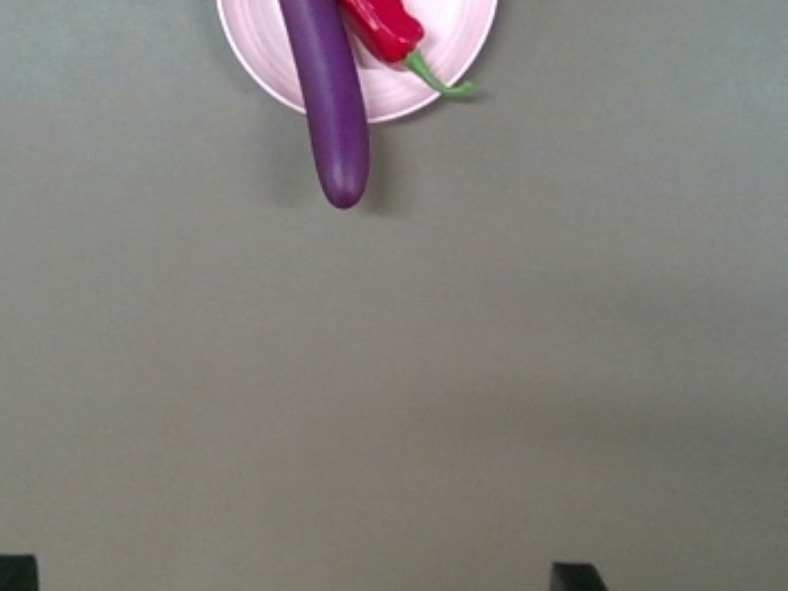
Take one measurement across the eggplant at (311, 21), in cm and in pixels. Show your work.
Actual span ≈ 3.6 cm
Edge pixels: (288, 27), (340, 14)
Span in the image = sqrt((340 - 288)^2 + (27 - 14)^2) = 54 px
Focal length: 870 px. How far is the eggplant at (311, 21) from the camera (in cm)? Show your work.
Depth = focal length * actual span / span in the image = 870 * 3.6 / 54 = 58.0 cm
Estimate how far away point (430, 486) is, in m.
0.693
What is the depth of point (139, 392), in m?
0.686
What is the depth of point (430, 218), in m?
0.656
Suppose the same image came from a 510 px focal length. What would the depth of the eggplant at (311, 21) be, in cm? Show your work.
Depth = focal length * actual span / span in the image = 510 * 3.6 / 54 = 34.0 cm
